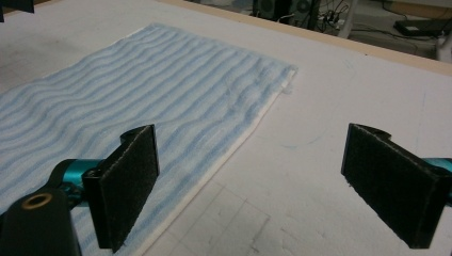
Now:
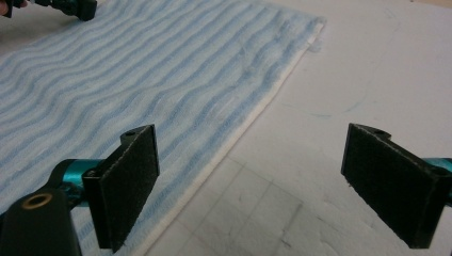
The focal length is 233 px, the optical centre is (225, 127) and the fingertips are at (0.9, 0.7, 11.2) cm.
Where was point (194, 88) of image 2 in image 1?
[187, 121]
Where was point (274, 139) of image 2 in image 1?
[250, 165]
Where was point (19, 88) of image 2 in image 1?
[33, 116]
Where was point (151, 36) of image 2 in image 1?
[151, 76]
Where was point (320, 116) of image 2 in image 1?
[288, 147]
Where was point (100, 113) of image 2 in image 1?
[106, 141]
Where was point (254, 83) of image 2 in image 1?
[237, 119]
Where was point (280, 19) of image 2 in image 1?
[260, 66]
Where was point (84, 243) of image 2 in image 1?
[87, 251]
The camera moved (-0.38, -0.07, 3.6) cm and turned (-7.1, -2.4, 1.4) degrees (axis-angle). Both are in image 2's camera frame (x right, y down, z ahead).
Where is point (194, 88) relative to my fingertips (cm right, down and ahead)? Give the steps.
Match in image 1: (187, 121)
Lens distortion: small
Without the rotation = (187, 121) rotated by (7.1, 2.4, -1.4) degrees = (196, 93)
Shift in y = 93 - 88 = 5 px, too small to triangulate
Depth ~ 18.9 cm
Right of the camera = (x - centre x) * depth / focal length = (194 - 225) * 18.9 / 233 = -2.5 cm
Down from the camera = (y - centre y) * depth / focal length = (88 - 127) * 18.9 / 233 = -3.2 cm
From the fingertips = (right, down, depth) - fingertips = (-2.5, -3.2, 18.9) - (0.9, 0.7, 11.2) = (-3.4, -3.9, 7.7) cm
Between the fingers? no
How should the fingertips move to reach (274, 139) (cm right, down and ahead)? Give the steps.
Match in image 1: (250, 165)
Lens distortion: small
Without the rotation = (250, 165) rotated by (7.1, 2.4, -1.4) degrees = (260, 135)
Shift in x = 260 - 274 = -14 px
Pixels from centre = 260 - 225 = 35 px
Depth = (focal length * move right - pixels from centre * move ahead) / shift = (233 * (-0.38) - 35 * 3.6) / (-14) = (-88.54 - 126) / (-14) = -214.54 / (-14) = 15.3 cm
Right of the camera = (x - centre x) * depth / focal length = (274 - 225) * 15.3 / 233 = 3.2 cm
Down from the camera = (y - centre y) * depth / focal length = (139 - 127) * 15.3 / 233 = 0.8 cm
From the fingertips = (right, down, depth) - fingertips = (3.2, 0.8, 15.3) - (0.9, 0.7, 11.2) = (2.3, 0.1, 4.1) cm
Between the fingers? no
